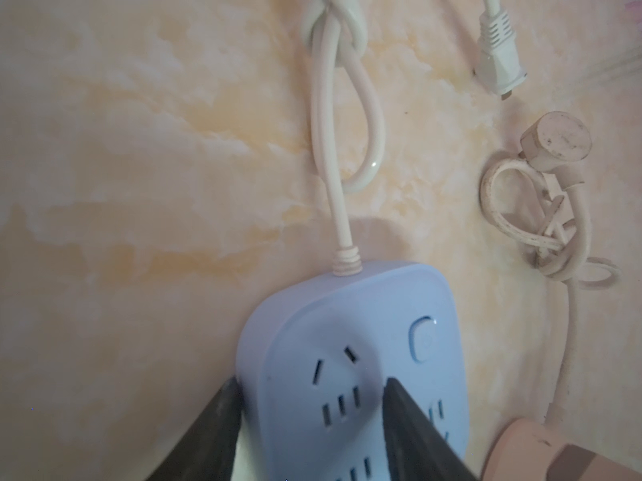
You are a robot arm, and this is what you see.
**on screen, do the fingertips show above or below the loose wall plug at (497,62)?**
below

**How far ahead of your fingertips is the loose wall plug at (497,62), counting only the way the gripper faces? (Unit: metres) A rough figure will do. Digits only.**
0.14

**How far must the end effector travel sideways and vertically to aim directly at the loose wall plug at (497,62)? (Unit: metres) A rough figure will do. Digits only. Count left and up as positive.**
(-0.12, 0.11)

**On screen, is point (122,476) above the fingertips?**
no

